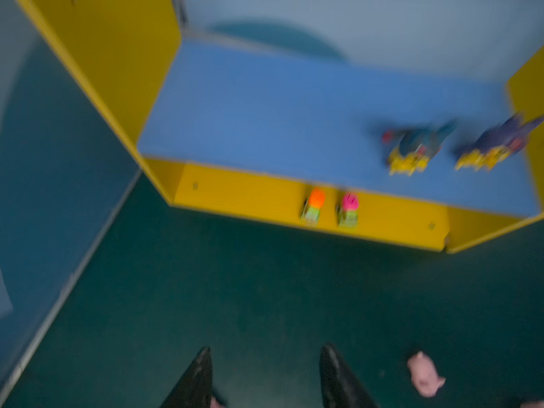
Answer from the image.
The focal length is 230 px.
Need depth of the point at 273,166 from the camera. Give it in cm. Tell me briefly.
It's about 27.4 cm away.
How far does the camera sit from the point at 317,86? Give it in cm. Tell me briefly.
I'd estimate 33.0 cm.
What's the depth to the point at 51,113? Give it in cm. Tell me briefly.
Around 28.8 cm.
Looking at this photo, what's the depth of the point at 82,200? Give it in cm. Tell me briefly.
It's roughly 35.5 cm from the lens.
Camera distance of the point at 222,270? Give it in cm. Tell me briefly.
Roughly 35.9 cm from the viewpoint.
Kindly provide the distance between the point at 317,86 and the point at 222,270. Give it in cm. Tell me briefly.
Roughly 29.1 cm in a straight line.
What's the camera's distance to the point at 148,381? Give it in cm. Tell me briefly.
29.4 cm, roughly.
